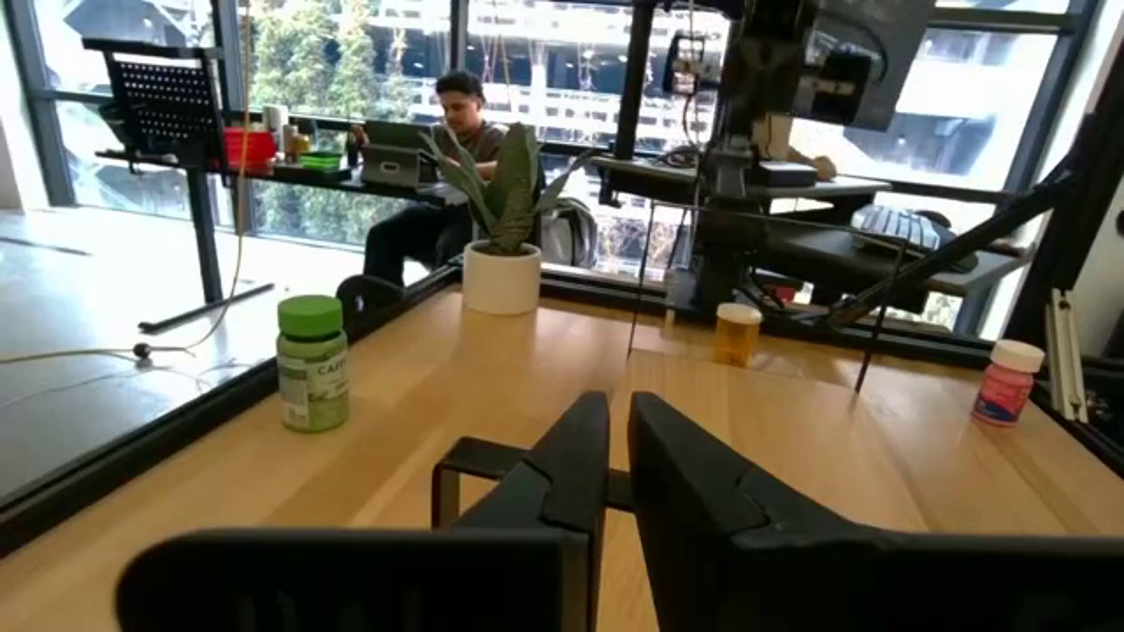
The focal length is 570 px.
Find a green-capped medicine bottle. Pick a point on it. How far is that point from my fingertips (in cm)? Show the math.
Where the fingertips would meet: at (620, 420), depth: about 11.0 cm
Green-capped medicine bottle: at (309, 315), depth: about 40.6 cm
Forward = object depth - fingertip depth = 40.6 - 11.0 = 29.6 cm
Right of the fingertips: about -19.5 cm
Down from the fingertips: about -2.4 cm
Straight-line distance = sqrt(forward^2 + right^2 + down^2) = sqrt(29.6^2 + (-19.5)^2 + (-2.4)^2) = 35.5 cm
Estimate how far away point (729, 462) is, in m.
0.075
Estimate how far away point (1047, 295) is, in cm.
67.0
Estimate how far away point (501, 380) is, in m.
0.546
